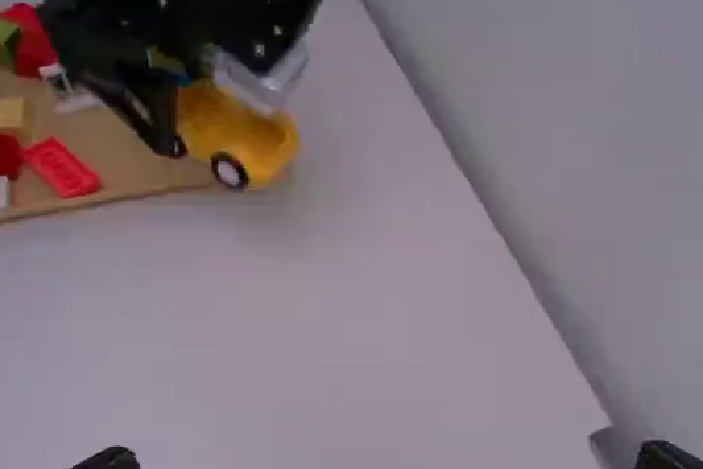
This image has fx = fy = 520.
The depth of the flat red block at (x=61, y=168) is 0.432 m.
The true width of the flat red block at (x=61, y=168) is 0.032 m.
